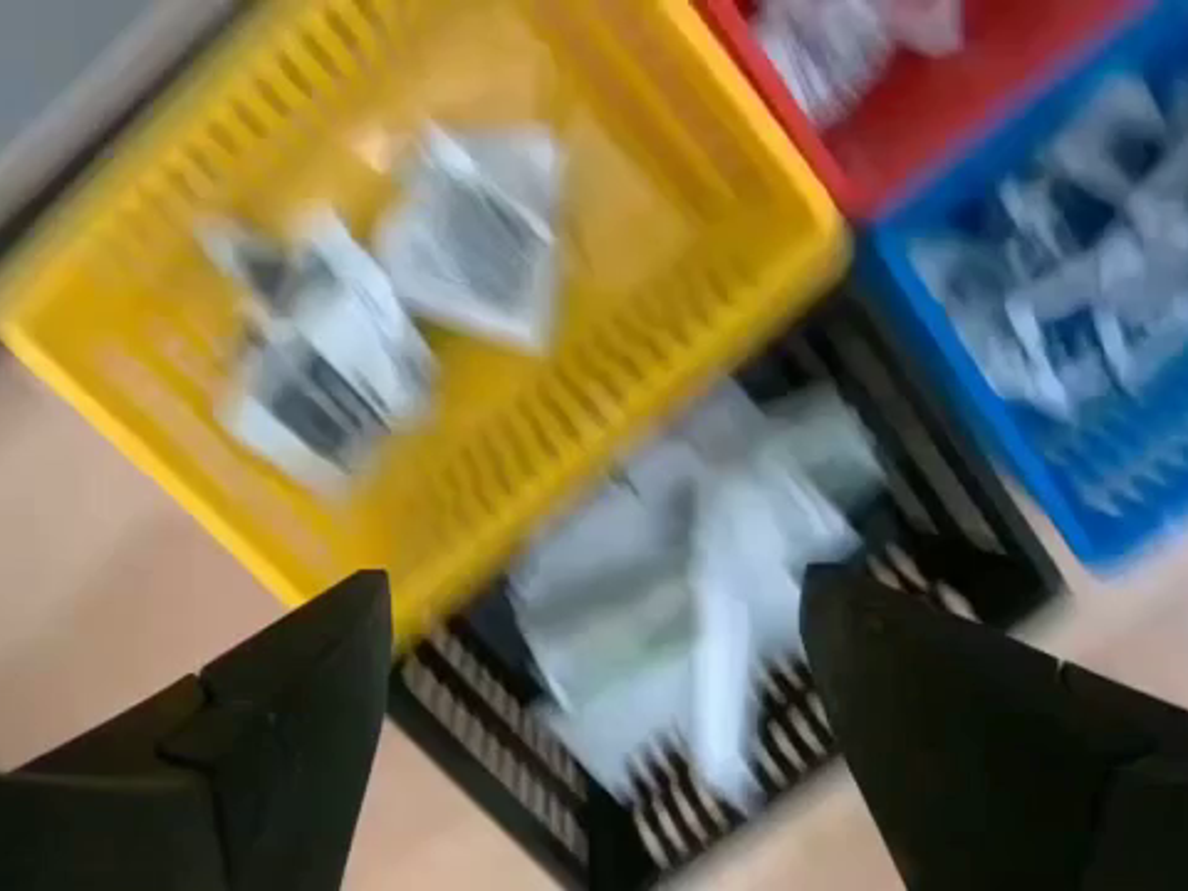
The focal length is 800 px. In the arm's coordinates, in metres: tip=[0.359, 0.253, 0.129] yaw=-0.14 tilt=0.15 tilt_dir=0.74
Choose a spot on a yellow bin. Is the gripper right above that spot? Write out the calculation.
Yellow bin: at (535, 424)
Spot straight below the gripper: (520, 438)
Error right in the image ~ 0.005 m
Error up in the image ~ 0.002 m
Image right, in the arm's axes = (cos(yaw), sin(yaw)) = (cos(-0.14), sin(-0.14)) = (0.990, -0.140)
Image up, in the arm's axes = (-sin(yaw), cos(yaw)) = (0.140, 0.990)
Move = error right * image right + error up * image up = 0.005 * (0.990, -0.140) + 0.002 * (0.140, 0.990) = (0.005, 0.001) m
New position = tip + move = (0.359, 0.253) + (0.005, 0.001) = (0.364, 0.254) m
Distance to move = sqrt(0.005**2 + 0.001**2) = 0.005 m
Lined up (within 0.02 m)? 0.005 < 0.02, so yes
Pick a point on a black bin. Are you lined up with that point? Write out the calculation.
Black bin: at (711, 595)
Spot straight below the gripper: (520, 438)
Error right in the image ~ 0.051 m
Error up in the image ~ -0.044 m
Image right, in the arm's axes = (cos(yaw), sin(yaw)) = (cos(-0.14), sin(-0.14)) = (0.990, -0.140)
Image up, in the arm's axes = (-sin(yaw), cos(yaw)) = (0.140, 0.990)
Move = error right * image right + error up * image up = 0.051 * (0.990, -0.140) + (-0.044) * (0.140, 0.990) = (0.044, -0.051) m
New position = tip + move = (0.359, 0.253) + (0.044, -0.051) = (0.403, 0.202) m
Distance to move = sqrt(0.044**2 + (-0.051)**2) = 0.067 m
Lined up (within 0.02 m)? 0.067 >= 0.02, so no
